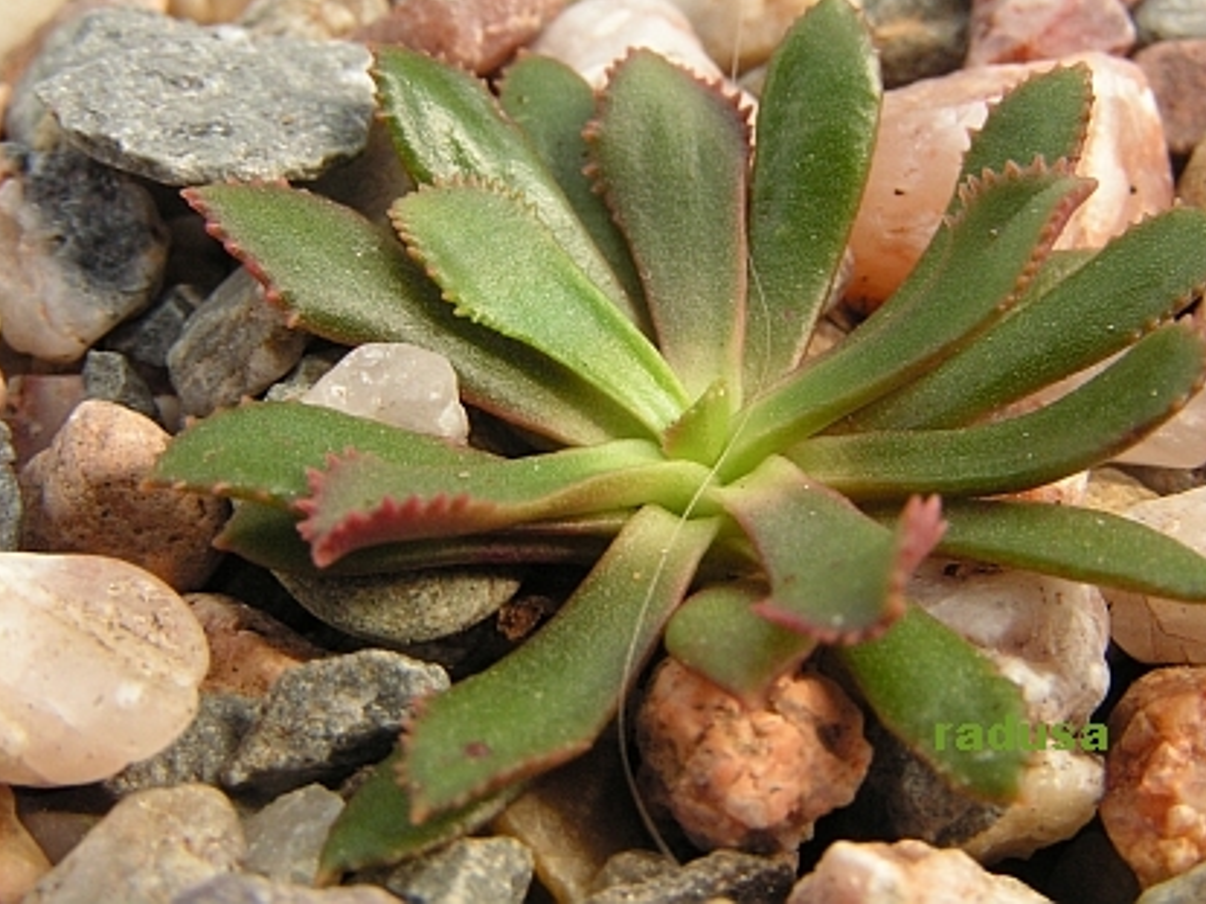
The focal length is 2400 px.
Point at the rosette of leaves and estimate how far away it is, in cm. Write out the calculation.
Pixel: (707, 396)
Edge pixels: (167, 457), (1195, 344)
Size in pixels = √((1195 − 167)² + (457 − 344)²) = 1034 px
Actual size ≈ 4.7 cm
Distance from the camera = focal length × actual size / size in pixels = 2400 × 4.7 / 1034 = 10.9 cm
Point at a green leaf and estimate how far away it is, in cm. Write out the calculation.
Pixel: (396, 306)
Edge pixels: (193, 190), (629, 434)
Size in pixels = √((629 − 193)² + (434 − 190)²) = 500 px
Actual size ≈ 2.4 cm
Distance from the camera = focal length × actual size / size in pixels = 2400 × 2.4 / 500 = 11.5 cm
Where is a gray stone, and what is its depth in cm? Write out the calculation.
Pixel: (207, 100)
Edge pixels: (39, 85), (373, 111)
Size in pixels = √((373 − 39)² + (111 − 85)²) = 335 px
Actual size ≈ 1.7 cm
Distance from the camera = focal length × actual size / size in pixels = 2400 × 1.7 / 335 = 12.2 cm
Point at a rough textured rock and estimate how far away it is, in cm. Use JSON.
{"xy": [1192, 765], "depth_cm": 10.4}
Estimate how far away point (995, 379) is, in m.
0.11
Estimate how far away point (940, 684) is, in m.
0.10
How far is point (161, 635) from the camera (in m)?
0.10
